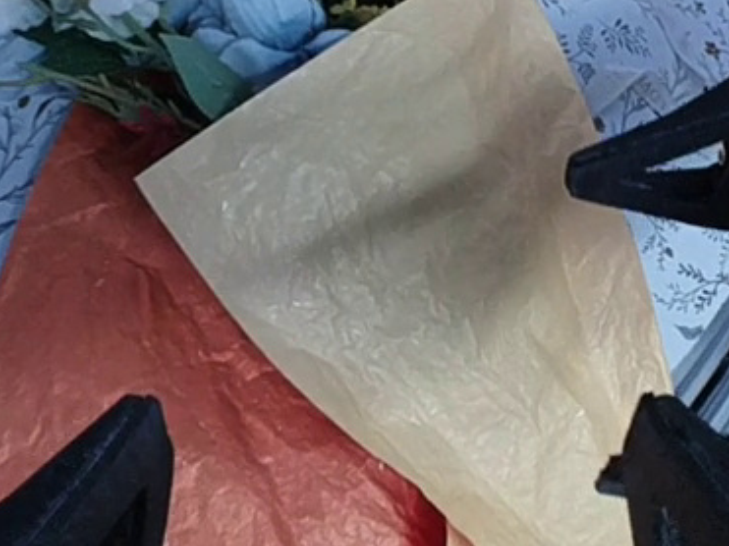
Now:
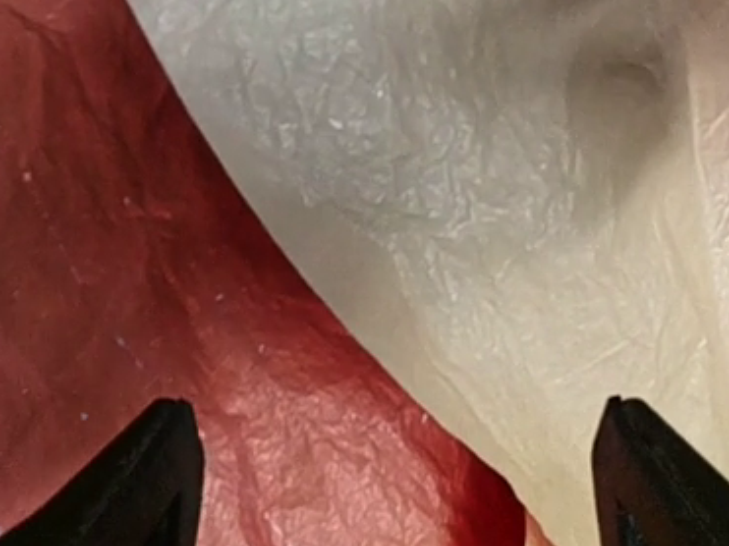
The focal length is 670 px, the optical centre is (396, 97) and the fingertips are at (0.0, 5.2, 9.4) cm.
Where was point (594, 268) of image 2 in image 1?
[465, 367]
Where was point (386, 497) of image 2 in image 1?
[361, 514]
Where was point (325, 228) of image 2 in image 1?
[300, 358]
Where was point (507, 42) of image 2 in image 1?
[386, 249]
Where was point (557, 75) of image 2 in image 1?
[419, 262]
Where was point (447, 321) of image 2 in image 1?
[379, 404]
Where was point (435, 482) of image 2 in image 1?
[392, 505]
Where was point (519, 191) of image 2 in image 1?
[407, 328]
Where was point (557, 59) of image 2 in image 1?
[418, 254]
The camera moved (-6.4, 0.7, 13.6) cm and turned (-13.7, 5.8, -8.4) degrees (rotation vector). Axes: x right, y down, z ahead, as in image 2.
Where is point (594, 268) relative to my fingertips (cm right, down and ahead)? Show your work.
Same point in image 1: (465, 367)
Lens distortion: noticeable, but triangulation still works here
Corrected for the turn = (465, 367) rotated by (13.7, -5.8, 8.4) degrees = (368, 196)
Disparity in x = 368 - 594 = -226 px
Pixels from centre = 368 - 396 = -28 px
Depth = (focal length * move right - pixels from centre * move ahead) / disparity = (670 * (-6.4) - (-28) * 13.6) / (-226) = (-4288 - (-380.8)) / (-226) = -3907.2 / (-226) = 17.3 cm
Right of the camera ≈ 5.4 cm
Down from the camera ≈ 4.7 cm
From the fingertips = (right, down, depth) - fingertips = (5.4, 4.7, 17.3) - (0.0, 5.2, 9.4) = (5.4, -0.5, 7.9) cm
Would the fingertips close on that exact spot? no
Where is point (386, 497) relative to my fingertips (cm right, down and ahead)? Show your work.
Same point in image 1: (361, 514)
Lens distortion: too large to triangulate
Depth by eye ≈ 16.2 cm
Right of the camera ≈ -0.3 cm
Down from the camera ≈ 11.0 cm
From the fingertips = (right, down, depth) - fingertips = (-0.3, 11.0, 16.2) - (0.0, 5.2, 9.4) = (-0.3, 5.8, 6.8) cm
Would the fingertips close on that exact spot? no
